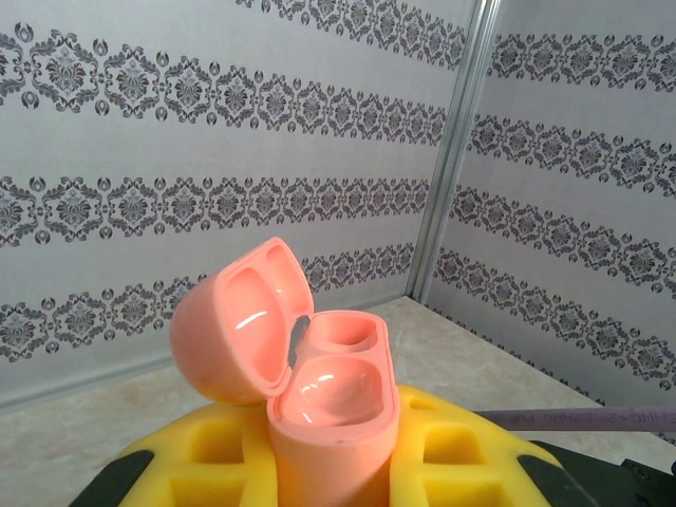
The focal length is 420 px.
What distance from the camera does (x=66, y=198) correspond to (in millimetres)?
426

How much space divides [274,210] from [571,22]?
0.543 meters

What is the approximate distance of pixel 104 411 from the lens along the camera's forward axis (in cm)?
44.9

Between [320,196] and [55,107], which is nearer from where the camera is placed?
[55,107]

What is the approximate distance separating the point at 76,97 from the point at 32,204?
11.4 cm

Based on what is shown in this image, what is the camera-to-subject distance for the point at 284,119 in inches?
22.08

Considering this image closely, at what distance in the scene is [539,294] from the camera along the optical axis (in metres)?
0.725

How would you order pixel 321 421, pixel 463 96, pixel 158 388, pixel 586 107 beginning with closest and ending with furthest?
pixel 321 421, pixel 158 388, pixel 586 107, pixel 463 96

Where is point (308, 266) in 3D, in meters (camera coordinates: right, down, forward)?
(-0.036, 0.016, 0.693)

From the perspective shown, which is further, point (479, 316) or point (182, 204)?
point (479, 316)

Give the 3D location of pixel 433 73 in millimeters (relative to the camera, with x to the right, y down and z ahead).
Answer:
(178, -318, 716)

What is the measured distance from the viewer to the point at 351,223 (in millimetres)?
723

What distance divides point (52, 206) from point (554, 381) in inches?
28.21

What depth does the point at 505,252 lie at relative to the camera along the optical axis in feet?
2.502

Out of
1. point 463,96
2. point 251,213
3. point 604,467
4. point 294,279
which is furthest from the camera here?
point 463,96

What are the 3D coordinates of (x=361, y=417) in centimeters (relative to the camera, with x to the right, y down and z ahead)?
(0.5, 2.6, 6.7)

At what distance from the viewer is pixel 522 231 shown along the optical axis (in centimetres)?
73.4

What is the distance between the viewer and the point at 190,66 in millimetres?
458

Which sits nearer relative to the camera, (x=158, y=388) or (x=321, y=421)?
(x=321, y=421)

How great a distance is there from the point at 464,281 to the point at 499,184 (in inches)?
7.94

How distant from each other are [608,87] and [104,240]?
0.721m

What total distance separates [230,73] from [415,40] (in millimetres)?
333

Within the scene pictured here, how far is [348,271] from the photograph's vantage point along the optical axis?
2.507ft
